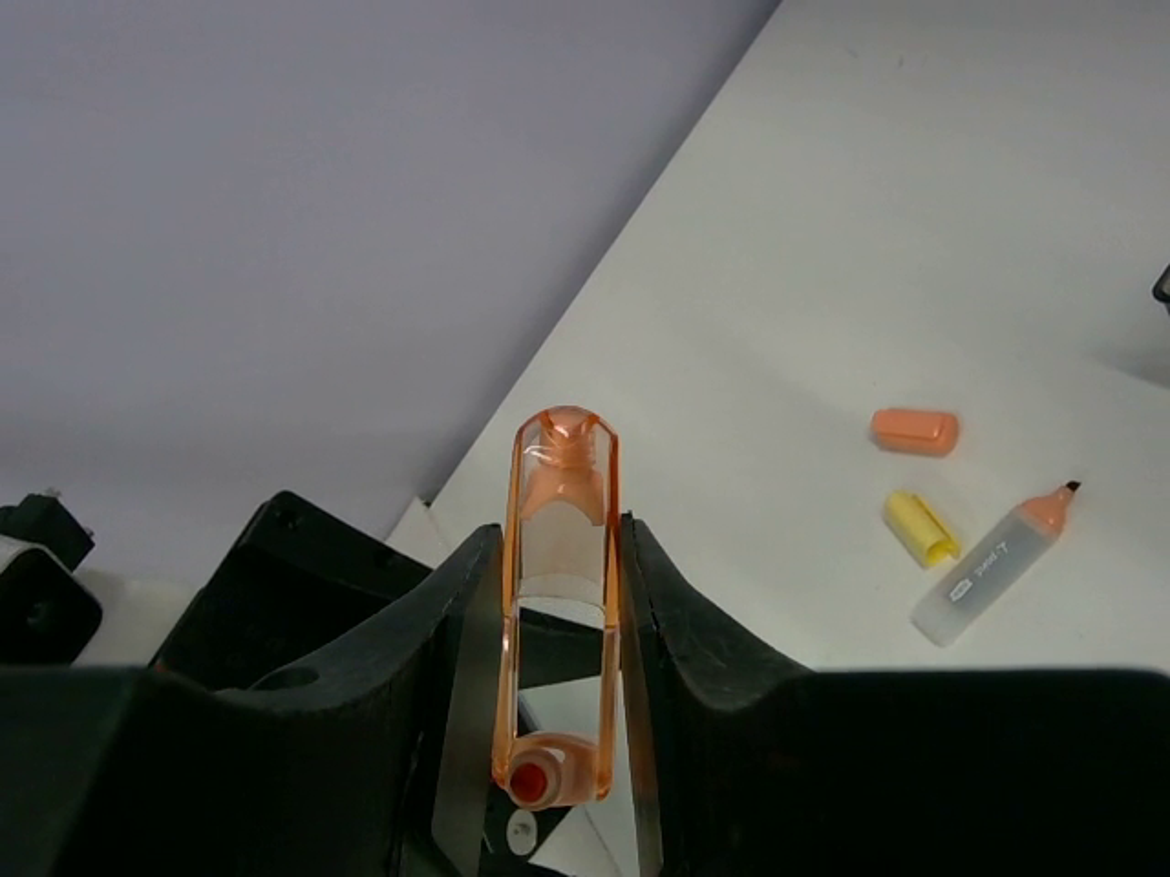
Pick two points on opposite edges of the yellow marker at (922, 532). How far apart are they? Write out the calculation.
Real size ≈ 4.1 cm
Edge pixels: (893, 494), (942, 558)
Size in the image = sqrt((942 - 893)^2 + (558 - 494)^2) = 81 px
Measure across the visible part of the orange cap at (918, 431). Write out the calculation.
Real size ≈ 4.6 cm
Edge pixels: (870, 428), (956, 435)
Size in the image = sqrt((956 - 870)^2 + (435 - 428)^2) = 86 px
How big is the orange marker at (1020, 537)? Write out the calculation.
Real size ≈ 10.4 cm
Edge pixels: (925, 633), (1076, 482)
Size in the image = sqrt((1076 - 925)^2 + (633 - 482)^2) = 214 px
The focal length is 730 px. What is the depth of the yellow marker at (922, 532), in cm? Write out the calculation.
Depth = focal length * real size / size in the image = 730 * 4.1 / 81 = 37.0 cm
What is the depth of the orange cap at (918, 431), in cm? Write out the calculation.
Depth = focal length * real size / size in the image = 730 * 4.6 / 86 = 39.0 cm
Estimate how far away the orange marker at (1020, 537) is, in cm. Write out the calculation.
Depth = focal length * real size / size in the image = 730 * 10.4 / 214 = 35.5 cm
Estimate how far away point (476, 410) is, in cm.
75.7
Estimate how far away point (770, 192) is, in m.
0.581
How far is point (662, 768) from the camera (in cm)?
6.4
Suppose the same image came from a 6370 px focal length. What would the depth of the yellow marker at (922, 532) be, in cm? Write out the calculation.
Depth = focal length * real size / size in the image = 6370 * 4.1 / 81 = 322.4 cm
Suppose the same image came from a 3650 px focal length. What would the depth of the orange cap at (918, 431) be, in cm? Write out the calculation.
Depth = focal length * real size / size in the image = 3650 * 4.6 / 86 = 195.2 cm
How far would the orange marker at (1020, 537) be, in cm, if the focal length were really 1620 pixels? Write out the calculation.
Depth = focal length * real size / size in the image = 1620 * 10.4 / 214 = 78.7 cm
